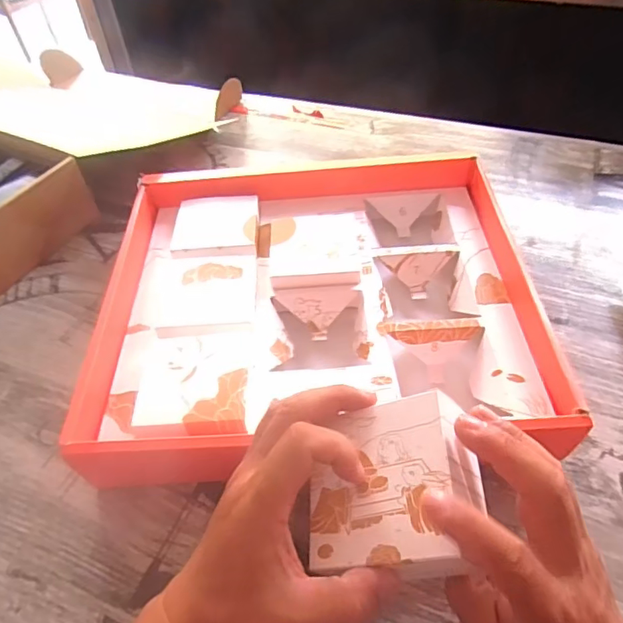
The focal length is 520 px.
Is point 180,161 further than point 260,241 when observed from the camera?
Yes

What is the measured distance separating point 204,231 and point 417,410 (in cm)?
32.7

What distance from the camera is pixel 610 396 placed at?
1.451 feet

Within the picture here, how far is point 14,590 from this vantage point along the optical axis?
1.217 feet

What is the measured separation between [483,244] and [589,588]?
0.342 metres

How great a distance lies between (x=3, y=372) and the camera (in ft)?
1.651

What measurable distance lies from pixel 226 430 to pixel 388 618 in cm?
16.8

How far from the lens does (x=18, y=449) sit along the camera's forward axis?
0.445 meters

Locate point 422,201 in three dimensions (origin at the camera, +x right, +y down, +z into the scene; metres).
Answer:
(0.124, -0.123, 0.581)

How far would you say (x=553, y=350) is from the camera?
0.399 metres

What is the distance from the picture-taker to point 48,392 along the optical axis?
48.2cm

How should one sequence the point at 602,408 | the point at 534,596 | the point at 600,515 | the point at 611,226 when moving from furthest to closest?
1. the point at 611,226
2. the point at 602,408
3. the point at 600,515
4. the point at 534,596

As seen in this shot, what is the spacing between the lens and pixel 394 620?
13.55 inches

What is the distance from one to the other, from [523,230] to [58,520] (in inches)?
21.01

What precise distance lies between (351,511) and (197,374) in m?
0.184

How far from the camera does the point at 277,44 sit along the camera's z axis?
2.227 metres

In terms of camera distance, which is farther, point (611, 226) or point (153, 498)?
point (611, 226)

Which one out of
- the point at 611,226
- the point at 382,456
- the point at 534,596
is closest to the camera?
the point at 534,596

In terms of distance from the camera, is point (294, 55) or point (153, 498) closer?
point (153, 498)

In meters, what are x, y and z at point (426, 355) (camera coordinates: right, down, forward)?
(0.103, 0.040, 0.466)

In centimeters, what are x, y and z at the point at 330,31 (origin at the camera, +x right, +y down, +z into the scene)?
(7.3, -107.4, 199.1)

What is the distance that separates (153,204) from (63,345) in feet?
0.596

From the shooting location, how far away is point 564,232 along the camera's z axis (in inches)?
22.71
